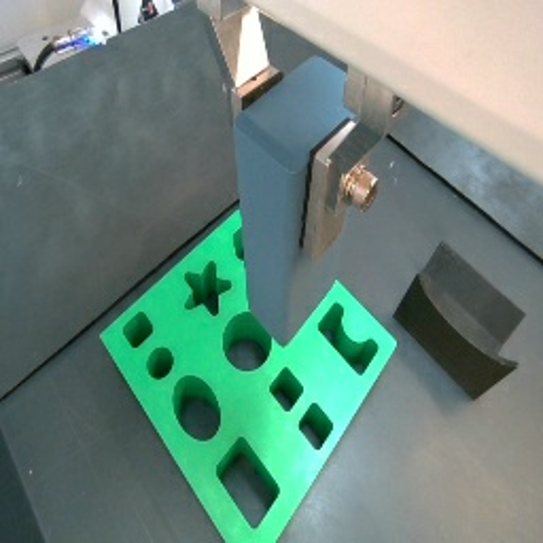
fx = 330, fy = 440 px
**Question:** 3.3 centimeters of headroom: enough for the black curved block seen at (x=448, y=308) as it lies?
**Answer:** No.

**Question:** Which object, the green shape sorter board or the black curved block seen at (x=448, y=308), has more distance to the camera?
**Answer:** Looks like the black curved block.

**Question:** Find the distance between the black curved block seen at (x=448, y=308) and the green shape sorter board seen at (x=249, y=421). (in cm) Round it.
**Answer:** Around 29 centimeters.

